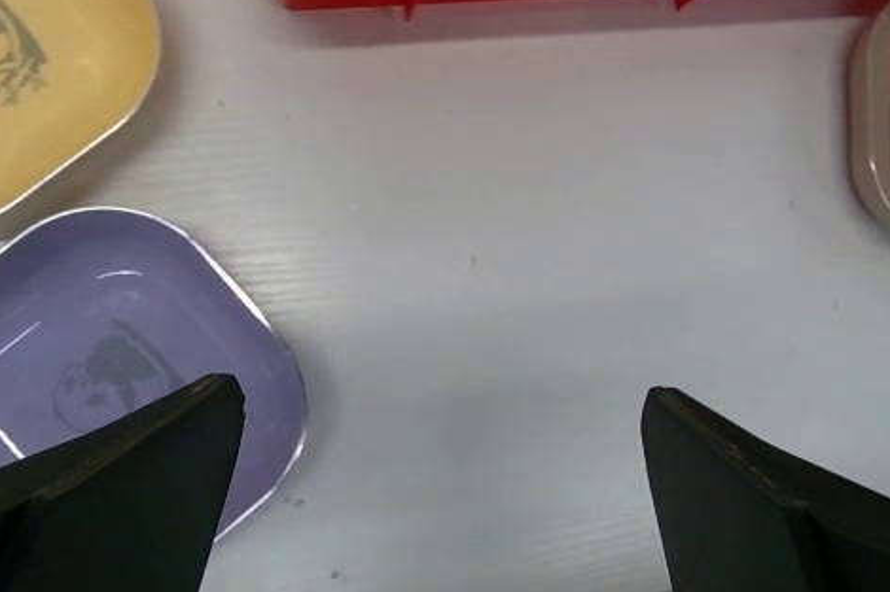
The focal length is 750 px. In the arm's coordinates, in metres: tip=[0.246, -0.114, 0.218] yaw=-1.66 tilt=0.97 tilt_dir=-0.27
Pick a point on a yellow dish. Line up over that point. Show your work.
Yellow dish: pixel (10, 33)
Spot straight below the gripper: (344, 374)
Error right in the image ≈ -0.148 m
Error up in the image ≈ 0.146 m
Image right, in the arm's axes = (cos(yaw), sin(yaw)) = (cos(-1.66), sin(-1.66)) = (-0.089, -0.996)
Image up, in the arm's axes = (-sin(yaw), cos(yaw)) = (0.996, -0.089)
Move = error right · image right + error up · image up = -0.148 · (-0.089, -0.996) + 0.146 · (0.996, -0.089) = (0.159, 0.134) m
Target = tip + move = (0.246, -0.114) + (0.159, 0.134) = (0.405, 0.020) m
Distance to move = √(0.159² + 0.134²) = 0.208 m
Already lined up (within 0.02 m)? 0.208 ≥ 0.02, so no
